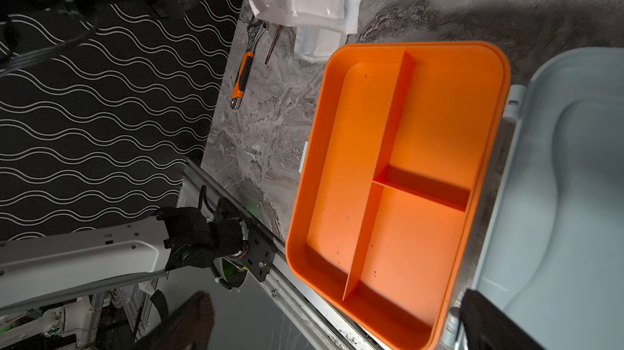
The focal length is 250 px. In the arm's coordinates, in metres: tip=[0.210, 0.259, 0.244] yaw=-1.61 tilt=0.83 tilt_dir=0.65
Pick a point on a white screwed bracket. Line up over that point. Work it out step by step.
White screwed bracket: at (510, 115)
Where the gripper would land: (434, 253)
Gap right in the picture ≈ 0.059 m
Gap up in the picture ≈ 0.089 m
Picture right, in the arm's axes = (cos(yaw), sin(yaw)) = (cos(-1.61), sin(-1.61)) = (-0.039, -0.999)
Picture up, in the arm's axes = (-sin(yaw), cos(yaw)) = (0.999, -0.039)
Move = gap right × picture right + gap up × picture up = 0.059 × (-0.039, -0.999) + 0.089 × (0.999, -0.039) = (0.087, -0.062) m
New position = tip + move = (0.210, 0.259) + (0.087, -0.062) = (0.297, 0.197) m
Distance to move = √(0.087² + (-0.062)²) = 0.107 m
Lined up to begin with (within 0.02 m)? 0.107 ≥ 0.02, so no
